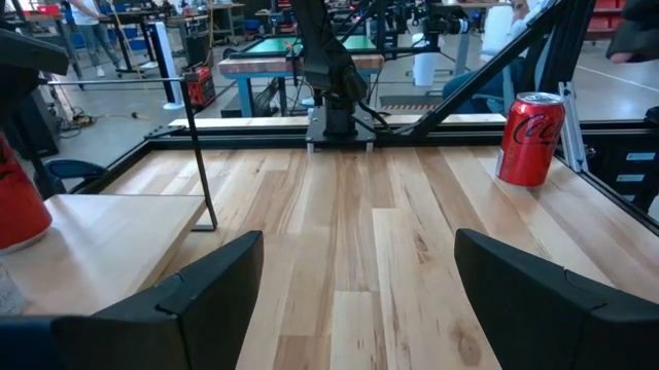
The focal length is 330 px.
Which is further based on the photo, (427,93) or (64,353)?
(427,93)

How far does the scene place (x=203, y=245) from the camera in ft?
1.266

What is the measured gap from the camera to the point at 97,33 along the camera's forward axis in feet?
13.093

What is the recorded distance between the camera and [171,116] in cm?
344.1

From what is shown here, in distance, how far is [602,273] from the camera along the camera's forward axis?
32.6cm

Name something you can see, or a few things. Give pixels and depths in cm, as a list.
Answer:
- table [453,206]: 44.1 cm

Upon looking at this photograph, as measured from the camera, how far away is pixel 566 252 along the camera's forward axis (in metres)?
0.355

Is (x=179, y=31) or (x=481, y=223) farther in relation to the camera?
(x=179, y=31)

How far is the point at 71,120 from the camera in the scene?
3.465 m

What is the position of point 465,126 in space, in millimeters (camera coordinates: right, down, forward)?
(259, -119, 644)

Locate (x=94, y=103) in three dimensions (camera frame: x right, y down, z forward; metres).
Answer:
(-2.839, -1.016, 3.942)

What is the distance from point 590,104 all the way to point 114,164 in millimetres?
3789

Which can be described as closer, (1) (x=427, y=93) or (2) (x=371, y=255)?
(2) (x=371, y=255)

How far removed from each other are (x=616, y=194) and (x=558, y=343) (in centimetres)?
51.1

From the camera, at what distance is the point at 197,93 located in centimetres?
352.2

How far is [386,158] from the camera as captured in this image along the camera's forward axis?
1.871 ft

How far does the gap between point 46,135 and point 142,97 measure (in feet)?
4.603

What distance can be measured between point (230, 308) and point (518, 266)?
0.224 ft
